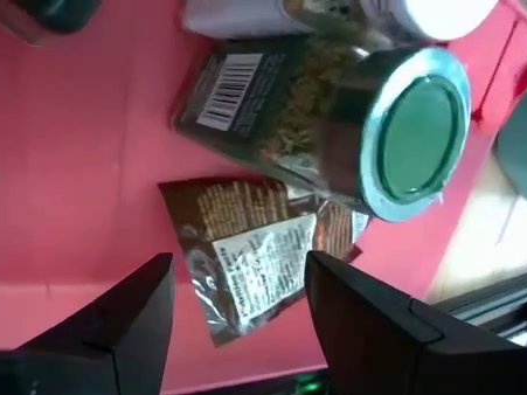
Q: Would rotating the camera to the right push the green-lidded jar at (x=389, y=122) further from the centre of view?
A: no
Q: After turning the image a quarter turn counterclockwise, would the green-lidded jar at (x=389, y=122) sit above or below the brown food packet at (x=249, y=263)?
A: above
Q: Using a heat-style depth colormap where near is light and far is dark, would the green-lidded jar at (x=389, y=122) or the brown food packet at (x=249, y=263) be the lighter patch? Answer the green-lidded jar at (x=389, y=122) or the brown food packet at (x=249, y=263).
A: the green-lidded jar
